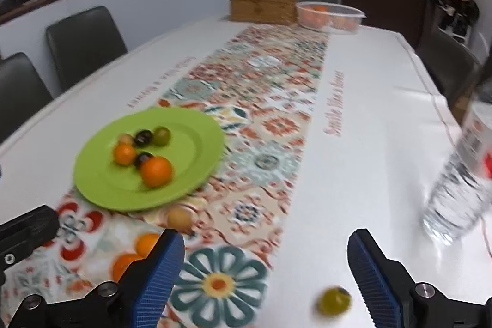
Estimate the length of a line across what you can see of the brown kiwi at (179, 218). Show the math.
Real span ≈ 2.9 cm
Edges: (166, 214), (193, 223)
Apparent span = sqrt((193 - 166)^2 + (223 - 214)^2) = 28 px
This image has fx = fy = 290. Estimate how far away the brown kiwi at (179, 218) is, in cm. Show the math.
Depth = focal length * real span / apparent span = 290 * 2.9 / 28 = 30.0 cm
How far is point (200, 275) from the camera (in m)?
0.248
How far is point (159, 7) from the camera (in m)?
1.507
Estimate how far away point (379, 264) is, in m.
0.090
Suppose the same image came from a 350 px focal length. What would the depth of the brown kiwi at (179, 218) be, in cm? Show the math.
Depth = focal length * real span / apparent span = 350 * 2.9 / 28 = 36.2 cm
